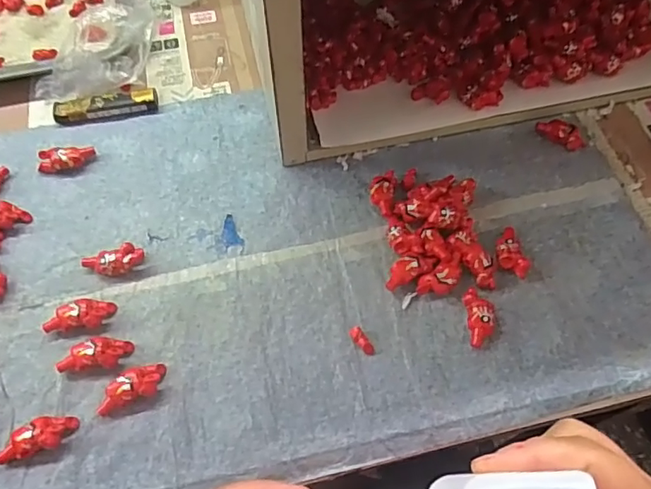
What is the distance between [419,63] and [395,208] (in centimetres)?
13.2

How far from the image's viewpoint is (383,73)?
0.429 metres

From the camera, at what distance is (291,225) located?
0.382 meters

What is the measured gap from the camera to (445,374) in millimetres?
329

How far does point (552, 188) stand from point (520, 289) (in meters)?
0.093

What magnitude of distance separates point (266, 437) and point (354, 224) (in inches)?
6.15

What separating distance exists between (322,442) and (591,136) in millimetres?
313

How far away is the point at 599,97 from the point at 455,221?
0.598 feet

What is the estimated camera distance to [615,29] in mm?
427

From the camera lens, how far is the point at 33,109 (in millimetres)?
432

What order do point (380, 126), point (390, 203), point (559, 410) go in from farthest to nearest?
point (380, 126)
point (390, 203)
point (559, 410)

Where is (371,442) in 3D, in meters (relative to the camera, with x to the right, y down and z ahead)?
(0.027, 0.116, 0.311)

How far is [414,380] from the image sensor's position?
0.328 metres

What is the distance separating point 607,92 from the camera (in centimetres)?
43.2

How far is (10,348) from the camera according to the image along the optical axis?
1.100ft

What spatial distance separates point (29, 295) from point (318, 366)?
7.82 inches

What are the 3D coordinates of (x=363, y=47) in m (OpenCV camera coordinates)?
(0.031, -0.160, 0.433)

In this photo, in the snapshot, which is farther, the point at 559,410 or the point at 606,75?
the point at 606,75

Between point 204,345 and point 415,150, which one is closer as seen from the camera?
point 204,345

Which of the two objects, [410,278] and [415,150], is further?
[415,150]

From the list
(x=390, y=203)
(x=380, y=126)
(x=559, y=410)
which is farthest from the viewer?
(x=380, y=126)

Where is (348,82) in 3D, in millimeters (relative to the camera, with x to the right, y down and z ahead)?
(18, -129, 426)

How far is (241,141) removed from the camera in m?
0.419
